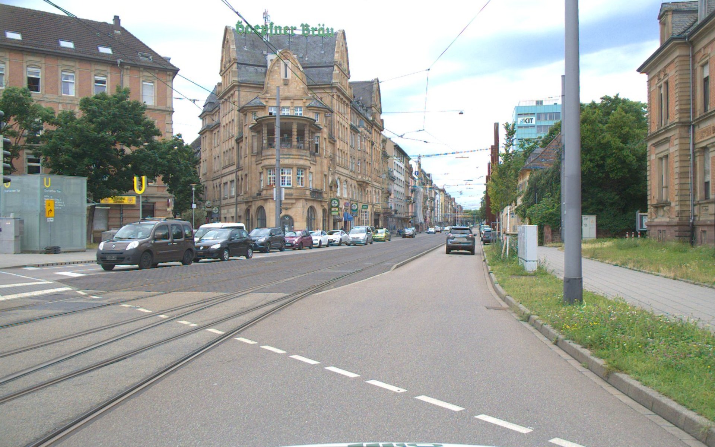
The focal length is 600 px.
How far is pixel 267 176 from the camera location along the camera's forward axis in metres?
62.3

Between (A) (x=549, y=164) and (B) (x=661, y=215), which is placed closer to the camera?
(B) (x=661, y=215)

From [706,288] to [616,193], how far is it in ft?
118

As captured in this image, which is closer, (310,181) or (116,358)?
(116,358)

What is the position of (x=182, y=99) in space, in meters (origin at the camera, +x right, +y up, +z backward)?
(-6.21, 3.94, -20.65)

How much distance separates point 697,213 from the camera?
31.7 m

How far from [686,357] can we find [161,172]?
154ft

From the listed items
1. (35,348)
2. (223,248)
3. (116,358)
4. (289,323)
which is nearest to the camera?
(116,358)

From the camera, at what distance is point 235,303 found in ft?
38.8

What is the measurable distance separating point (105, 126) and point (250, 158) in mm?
23896

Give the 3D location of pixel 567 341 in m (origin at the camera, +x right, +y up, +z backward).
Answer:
(2.69, -1.54, -7.94)

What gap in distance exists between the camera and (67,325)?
9.23m

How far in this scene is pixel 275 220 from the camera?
61.8 meters

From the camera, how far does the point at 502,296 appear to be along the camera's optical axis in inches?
541

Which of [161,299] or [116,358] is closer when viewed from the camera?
[116,358]

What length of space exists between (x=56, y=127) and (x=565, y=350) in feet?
154

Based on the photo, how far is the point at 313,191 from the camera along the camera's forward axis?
214ft

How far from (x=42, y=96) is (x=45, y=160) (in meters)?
8.27

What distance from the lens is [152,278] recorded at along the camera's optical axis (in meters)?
17.7

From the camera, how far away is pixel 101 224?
5342 cm

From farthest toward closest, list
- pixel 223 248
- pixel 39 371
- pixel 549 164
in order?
pixel 549 164, pixel 223 248, pixel 39 371

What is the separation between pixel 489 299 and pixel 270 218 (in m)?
50.1

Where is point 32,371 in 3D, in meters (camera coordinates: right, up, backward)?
(-3.42, -1.50, -6.23)
